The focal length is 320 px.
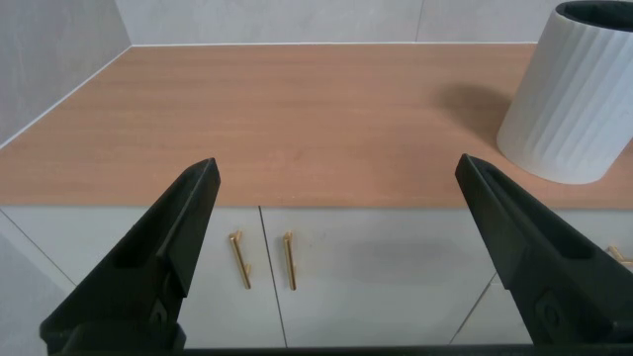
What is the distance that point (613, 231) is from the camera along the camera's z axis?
1.676 ft

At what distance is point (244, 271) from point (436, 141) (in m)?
0.383

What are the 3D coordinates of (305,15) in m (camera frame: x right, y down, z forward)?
(-0.025, -0.439, 0.843)

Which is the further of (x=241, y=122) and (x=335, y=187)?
(x=241, y=122)

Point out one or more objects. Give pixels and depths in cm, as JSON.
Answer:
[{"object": "holder", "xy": [573, 89], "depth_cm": 38.3}]

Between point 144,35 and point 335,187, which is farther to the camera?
point 144,35

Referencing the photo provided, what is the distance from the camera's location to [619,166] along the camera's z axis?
0.482 meters

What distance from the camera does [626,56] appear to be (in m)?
0.342

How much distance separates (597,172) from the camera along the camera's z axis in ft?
1.447

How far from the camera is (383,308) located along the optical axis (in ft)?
2.279

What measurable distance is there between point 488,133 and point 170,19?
0.821m

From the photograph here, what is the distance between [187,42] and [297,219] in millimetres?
696

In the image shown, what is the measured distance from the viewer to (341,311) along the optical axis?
711mm

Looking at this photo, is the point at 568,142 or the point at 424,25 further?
the point at 424,25

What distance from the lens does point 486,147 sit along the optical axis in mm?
513

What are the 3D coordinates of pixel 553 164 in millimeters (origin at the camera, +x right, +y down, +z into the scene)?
(330, -25, 441)

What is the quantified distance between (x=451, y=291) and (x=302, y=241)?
0.336 meters

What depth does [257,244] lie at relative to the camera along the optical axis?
0.525m
